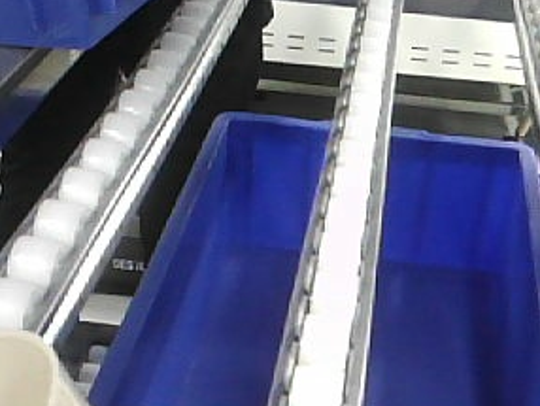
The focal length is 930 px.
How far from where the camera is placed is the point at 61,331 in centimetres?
45.5

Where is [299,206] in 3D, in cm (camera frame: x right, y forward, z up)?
(3.3, 104.0, -0.4)

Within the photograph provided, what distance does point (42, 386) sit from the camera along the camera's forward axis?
0.814 feet

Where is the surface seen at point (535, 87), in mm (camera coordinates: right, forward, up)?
(204, 713, 89)

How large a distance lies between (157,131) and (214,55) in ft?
0.530

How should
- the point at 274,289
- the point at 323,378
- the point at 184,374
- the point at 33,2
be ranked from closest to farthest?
the point at 323,378 < the point at 33,2 < the point at 184,374 < the point at 274,289

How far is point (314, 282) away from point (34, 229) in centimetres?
14.6

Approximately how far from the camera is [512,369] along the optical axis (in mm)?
846

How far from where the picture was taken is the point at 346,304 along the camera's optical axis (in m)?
0.442

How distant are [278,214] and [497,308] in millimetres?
262

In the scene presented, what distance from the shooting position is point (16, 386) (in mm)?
257

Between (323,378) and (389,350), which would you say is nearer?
(323,378)

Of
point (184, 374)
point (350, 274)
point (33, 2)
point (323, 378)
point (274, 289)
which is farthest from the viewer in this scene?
point (274, 289)

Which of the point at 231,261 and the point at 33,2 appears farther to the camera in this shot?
the point at 231,261

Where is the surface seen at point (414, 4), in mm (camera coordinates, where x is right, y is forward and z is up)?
(149, 962, 204)

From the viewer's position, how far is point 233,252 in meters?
1.013

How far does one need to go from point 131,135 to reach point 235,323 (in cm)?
38.0

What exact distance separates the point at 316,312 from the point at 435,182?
580 mm

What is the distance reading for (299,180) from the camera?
3.371 feet

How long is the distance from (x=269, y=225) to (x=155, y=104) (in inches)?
16.88

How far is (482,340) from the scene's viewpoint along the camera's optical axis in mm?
920

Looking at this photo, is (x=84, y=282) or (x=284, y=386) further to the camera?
(x=84, y=282)

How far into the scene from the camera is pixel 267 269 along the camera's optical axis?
1.005m
